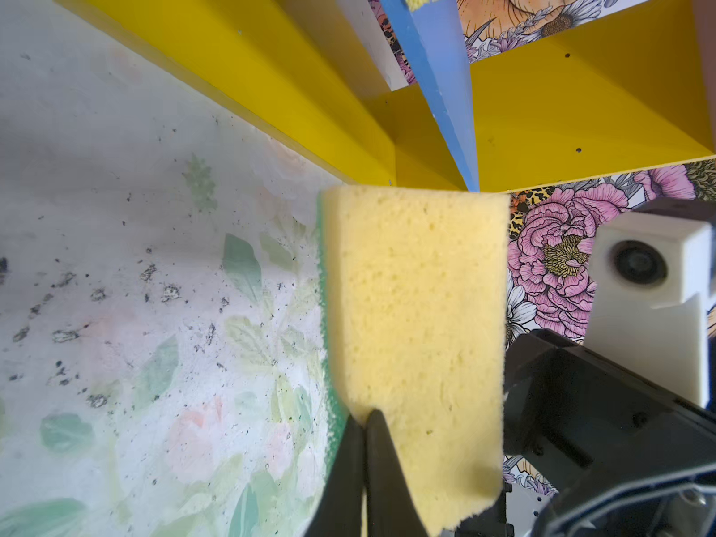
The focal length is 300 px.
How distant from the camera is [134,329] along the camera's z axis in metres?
0.161

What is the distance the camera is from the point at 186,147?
19.1cm

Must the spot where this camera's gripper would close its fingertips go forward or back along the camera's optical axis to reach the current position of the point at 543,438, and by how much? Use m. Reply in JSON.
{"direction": "forward", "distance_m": 0.073}

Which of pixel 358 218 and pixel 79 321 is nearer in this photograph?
pixel 358 218

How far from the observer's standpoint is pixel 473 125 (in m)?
0.428

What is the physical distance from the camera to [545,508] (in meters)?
0.104

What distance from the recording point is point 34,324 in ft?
0.424

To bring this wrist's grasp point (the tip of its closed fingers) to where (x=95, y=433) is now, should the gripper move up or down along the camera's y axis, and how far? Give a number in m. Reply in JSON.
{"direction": "down", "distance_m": 0.023}

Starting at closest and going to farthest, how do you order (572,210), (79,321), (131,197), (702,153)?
1. (79,321)
2. (131,197)
3. (702,153)
4. (572,210)

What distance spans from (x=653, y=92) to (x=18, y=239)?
58.1 cm

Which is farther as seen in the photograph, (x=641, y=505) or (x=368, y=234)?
(x=641, y=505)

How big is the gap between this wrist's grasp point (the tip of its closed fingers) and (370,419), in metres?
0.011

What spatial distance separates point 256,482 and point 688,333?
0.265 meters

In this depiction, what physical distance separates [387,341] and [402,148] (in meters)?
0.467

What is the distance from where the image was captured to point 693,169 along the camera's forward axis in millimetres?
615

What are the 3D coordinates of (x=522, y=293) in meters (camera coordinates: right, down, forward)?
(0.415, 0.059, 0.749)

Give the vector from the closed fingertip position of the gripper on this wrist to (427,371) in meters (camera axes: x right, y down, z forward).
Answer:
(0.021, -0.016, 0.004)

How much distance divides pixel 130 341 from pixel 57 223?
60mm

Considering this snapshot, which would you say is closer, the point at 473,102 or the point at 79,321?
the point at 79,321

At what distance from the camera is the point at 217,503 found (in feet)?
0.650

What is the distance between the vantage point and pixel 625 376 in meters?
0.143

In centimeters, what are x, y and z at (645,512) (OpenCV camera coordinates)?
(11.3, 8.9, 11.8)

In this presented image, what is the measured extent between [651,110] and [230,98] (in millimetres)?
477

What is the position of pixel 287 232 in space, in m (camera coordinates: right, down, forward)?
(-0.062, -0.030, 0.271)

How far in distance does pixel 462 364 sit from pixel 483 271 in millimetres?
31

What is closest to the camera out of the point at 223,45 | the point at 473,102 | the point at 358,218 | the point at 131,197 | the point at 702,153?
the point at 358,218

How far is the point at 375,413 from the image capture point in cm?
9.1
